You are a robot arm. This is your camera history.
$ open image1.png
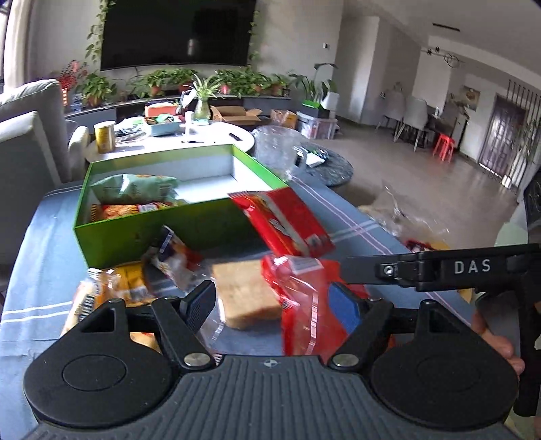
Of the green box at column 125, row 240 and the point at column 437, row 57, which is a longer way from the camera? The point at column 437, row 57
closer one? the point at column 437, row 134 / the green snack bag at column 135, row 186 The green snack bag at column 135, row 186
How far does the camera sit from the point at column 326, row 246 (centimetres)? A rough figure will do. 28 centimetres
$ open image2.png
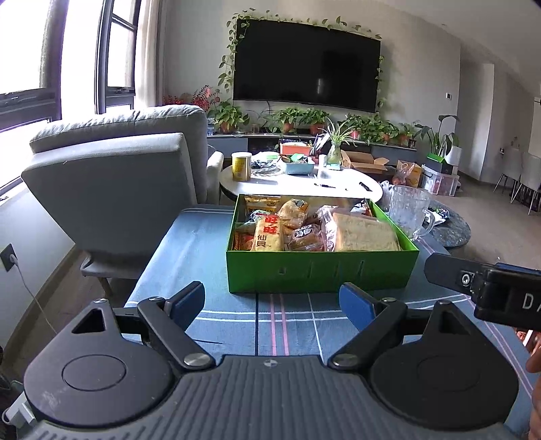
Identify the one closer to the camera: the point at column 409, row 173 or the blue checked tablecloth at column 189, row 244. The blue checked tablecloth at column 189, row 244
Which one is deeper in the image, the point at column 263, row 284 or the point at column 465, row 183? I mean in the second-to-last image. The point at column 465, row 183
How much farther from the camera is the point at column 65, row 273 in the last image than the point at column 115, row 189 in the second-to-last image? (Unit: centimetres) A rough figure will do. 71 centimetres
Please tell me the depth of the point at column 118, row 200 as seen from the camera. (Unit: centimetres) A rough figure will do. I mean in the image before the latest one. 30 centimetres
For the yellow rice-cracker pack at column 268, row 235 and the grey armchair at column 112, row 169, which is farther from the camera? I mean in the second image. The grey armchair
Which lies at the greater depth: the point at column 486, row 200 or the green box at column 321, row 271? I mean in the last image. The point at column 486, row 200
